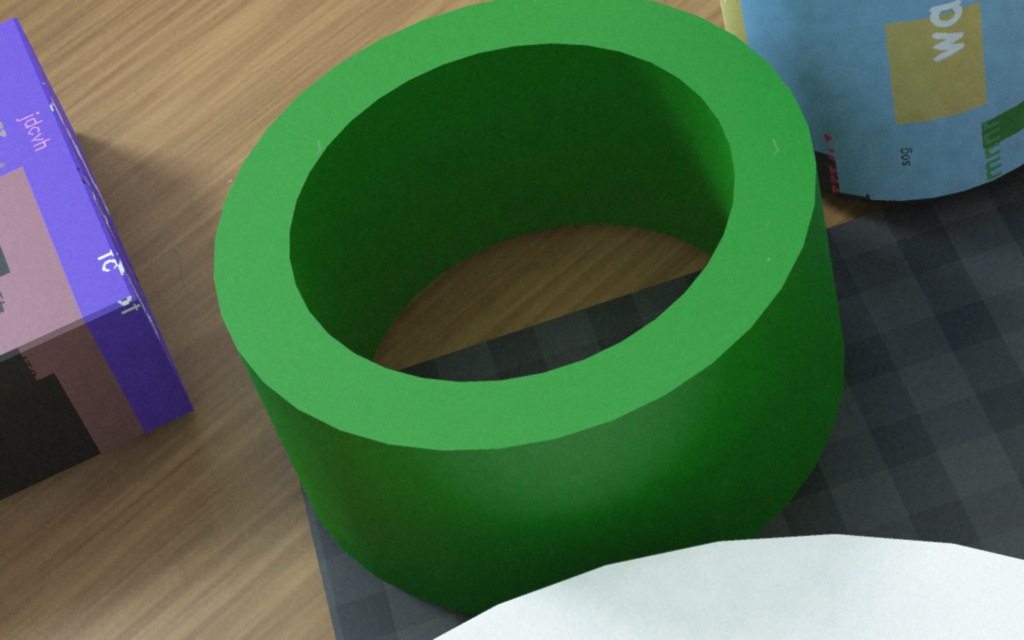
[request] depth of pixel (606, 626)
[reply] 35.2 cm.
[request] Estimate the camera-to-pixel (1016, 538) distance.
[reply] 37.1 cm.
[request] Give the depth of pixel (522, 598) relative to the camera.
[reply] 35.5 cm.
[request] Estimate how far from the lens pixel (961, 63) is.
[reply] 39.1 cm.
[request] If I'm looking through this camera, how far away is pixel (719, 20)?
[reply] 46.8 cm.
